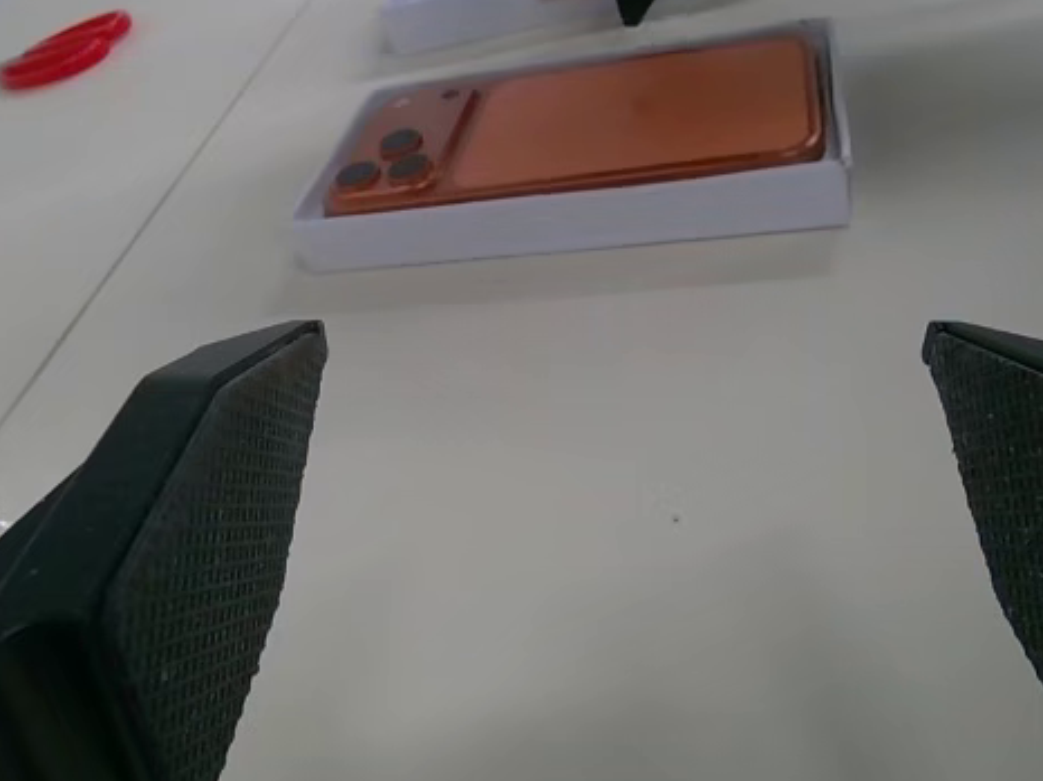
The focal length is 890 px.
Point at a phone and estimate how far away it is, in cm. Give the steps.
Position in the image: (735, 106)
Opposite edges: (341, 166), (821, 94)
Apparent size = √((821 - 341)² + (166 - 94)²) = 485 px
Real size ≈ 15.4 cm
Distance = focal length × real size / apparent size = 890 × 15.4 / 485 = 28.3 cm
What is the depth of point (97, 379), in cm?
28.2
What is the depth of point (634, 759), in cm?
14.5
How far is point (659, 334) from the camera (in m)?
0.23
